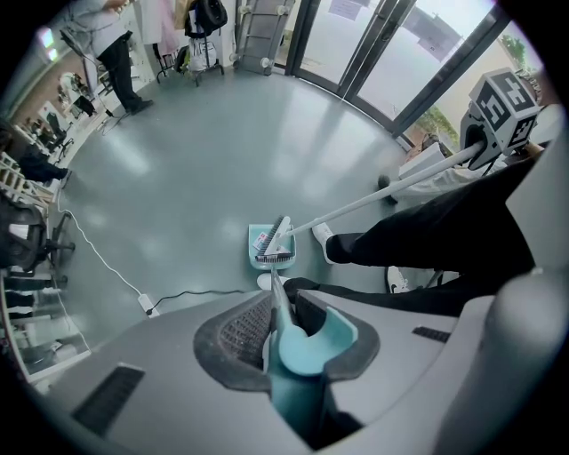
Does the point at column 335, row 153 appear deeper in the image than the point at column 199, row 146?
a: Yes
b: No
a

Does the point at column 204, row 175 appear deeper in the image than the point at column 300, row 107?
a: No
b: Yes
a

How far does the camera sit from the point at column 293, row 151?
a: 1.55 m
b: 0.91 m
b

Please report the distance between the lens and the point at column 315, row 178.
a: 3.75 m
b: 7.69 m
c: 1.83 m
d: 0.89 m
d

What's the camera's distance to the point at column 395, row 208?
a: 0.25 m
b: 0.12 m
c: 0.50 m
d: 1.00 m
d

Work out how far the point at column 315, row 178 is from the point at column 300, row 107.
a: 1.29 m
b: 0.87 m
b

